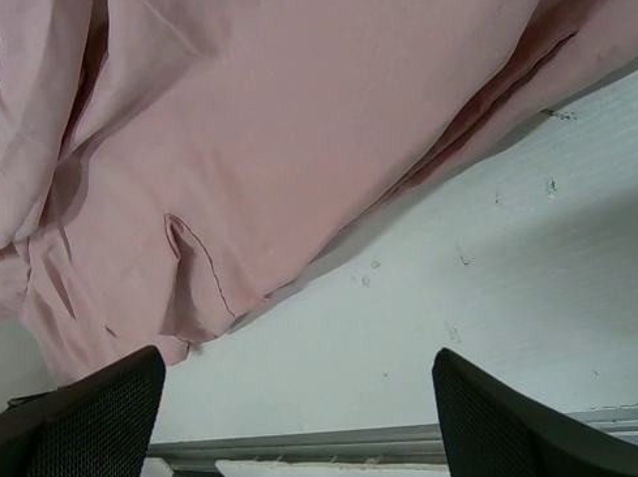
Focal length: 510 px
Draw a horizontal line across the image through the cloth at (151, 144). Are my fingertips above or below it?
below
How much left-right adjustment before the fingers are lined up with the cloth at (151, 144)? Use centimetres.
9.4 centimeters left
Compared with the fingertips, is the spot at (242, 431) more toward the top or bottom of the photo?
bottom
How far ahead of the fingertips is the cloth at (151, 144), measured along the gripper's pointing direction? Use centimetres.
17.9 centimeters
